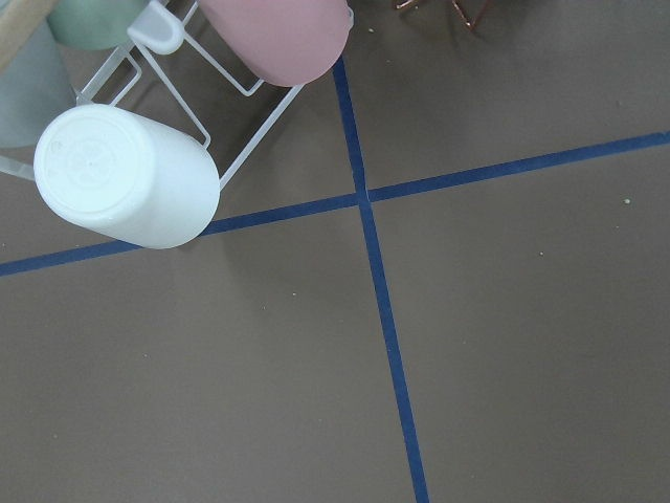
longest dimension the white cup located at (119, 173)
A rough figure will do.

approx. 10 centimetres

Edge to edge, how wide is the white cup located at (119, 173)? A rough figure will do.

approx. 6 centimetres

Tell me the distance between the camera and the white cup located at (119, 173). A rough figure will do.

approx. 22 centimetres

